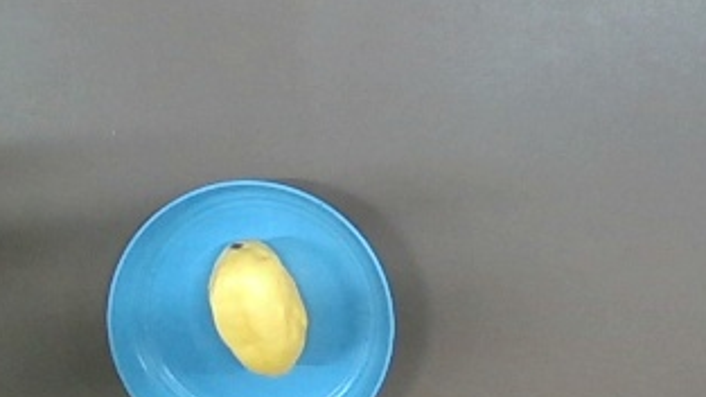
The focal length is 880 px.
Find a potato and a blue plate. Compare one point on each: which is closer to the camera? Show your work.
Potato: pixel (258, 310), depth ≈ 54.6 cm
Blue plate: pixel (348, 375), depth ≈ 60.3 cm
Depths: 54.6 < 60.3
Closer: potato
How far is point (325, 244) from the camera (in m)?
0.597
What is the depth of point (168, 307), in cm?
60.5
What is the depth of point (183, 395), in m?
0.612
